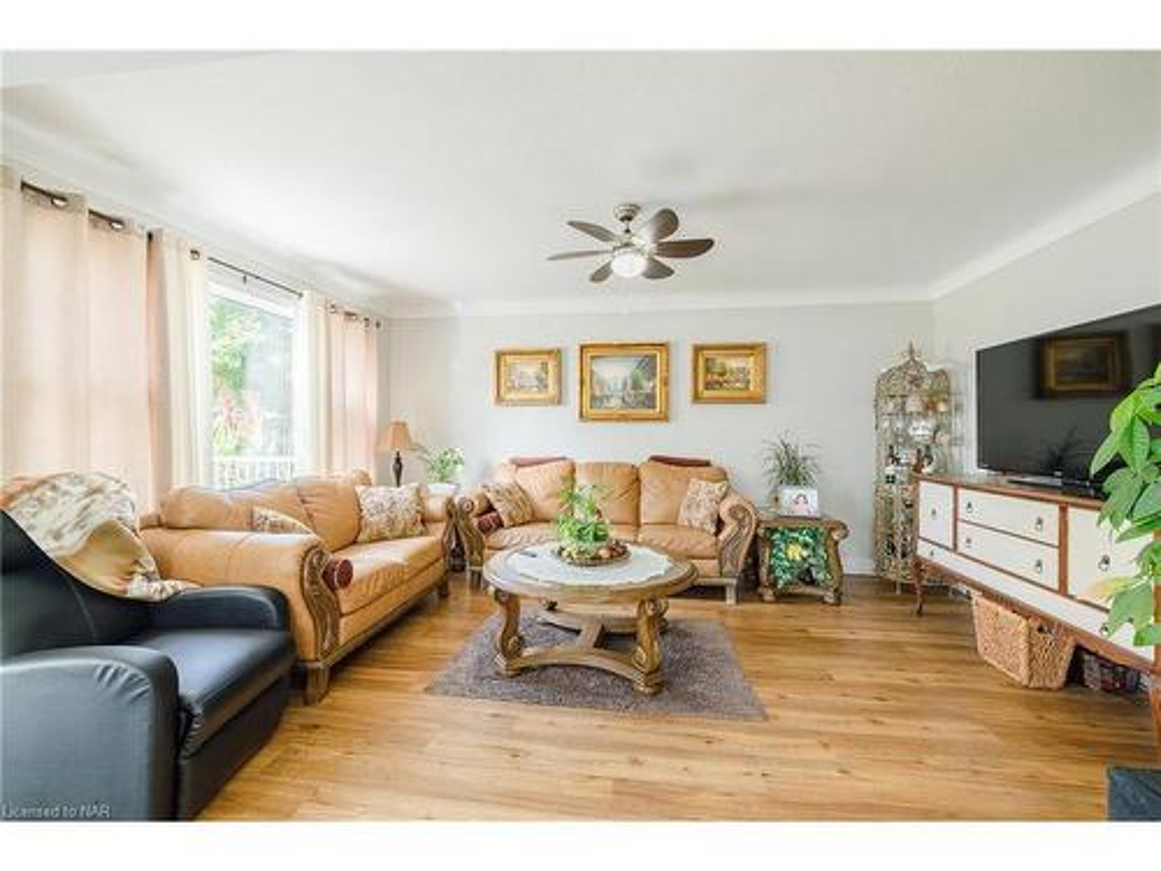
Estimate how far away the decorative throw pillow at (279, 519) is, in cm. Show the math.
Edges: (252, 524), (313, 531)
Real span ≈ 31.6 cm
Span in pixels = √((313 - 252)² + (531 - 524)²) = 61 px
Focal length ≈ 470 px
Distance = focal length × real span / span in pixels = 470 × 31.6 / 61 = 243.5 cm
